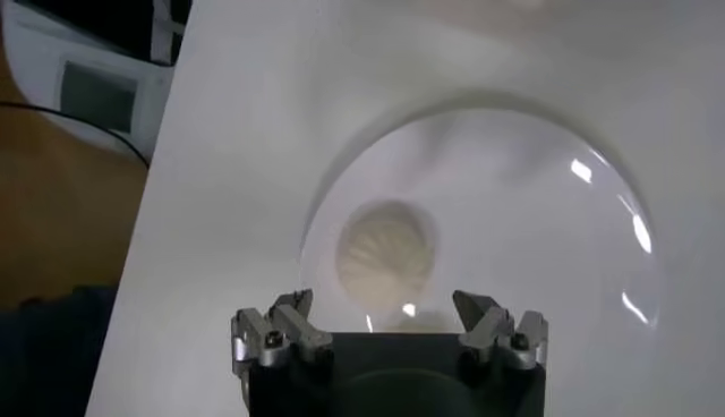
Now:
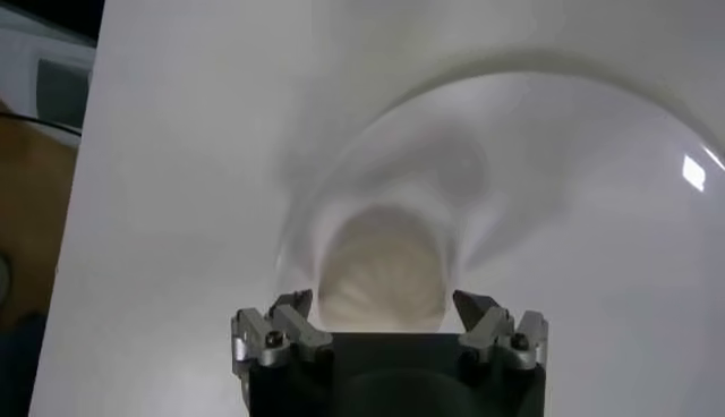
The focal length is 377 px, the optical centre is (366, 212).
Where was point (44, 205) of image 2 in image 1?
[52, 195]
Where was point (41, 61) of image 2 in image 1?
[67, 63]
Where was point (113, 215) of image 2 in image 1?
[177, 199]
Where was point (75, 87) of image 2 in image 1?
[97, 88]
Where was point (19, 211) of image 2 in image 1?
[27, 200]
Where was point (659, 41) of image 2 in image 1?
[584, 91]
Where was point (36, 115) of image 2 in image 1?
[59, 108]
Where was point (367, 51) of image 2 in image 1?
[376, 86]
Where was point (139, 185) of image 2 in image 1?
[199, 177]
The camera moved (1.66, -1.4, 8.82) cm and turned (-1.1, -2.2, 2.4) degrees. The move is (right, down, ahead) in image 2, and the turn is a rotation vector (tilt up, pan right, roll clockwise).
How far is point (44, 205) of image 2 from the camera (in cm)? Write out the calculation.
In image 1: (52, 195)
Lens distortion: small
Without the rotation = (52, 195) rotated by (1.1, 2.2, -2.4) degrees = (75, 201)
Shift in x = 75 − 44 = 31 px
Pixels from centre = 75 − 366 = -291 px
Depth = (focal length × move right − pixels from centre × move ahead) ÷ shift = (377 × 1.66 − (-291) × 8.82) ÷ 31 = (625.82 − (-2566.62)) ÷ 31 = 3192.44 ÷ 31 = 103.0 cm
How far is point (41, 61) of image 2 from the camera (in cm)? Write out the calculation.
In image 1: (67, 63)
Lens distortion: small
Without the rotation = (67, 63) rotated by (1.1, 2.2, -2.4) degrees = (82, 71)
Shift in x = 82 − 41 = 41 px
Pixels from centre = 82 − 366 = -284 px
Depth = (focal length × move right − pixels from centre × move ahead) ÷ shift = (377 × 1.66 − (-284) × 8.82) ÷ 41 = (625.82 − (-2504.88)) ÷ 41 = 3130.7 ÷ 41 = 76.4 cm
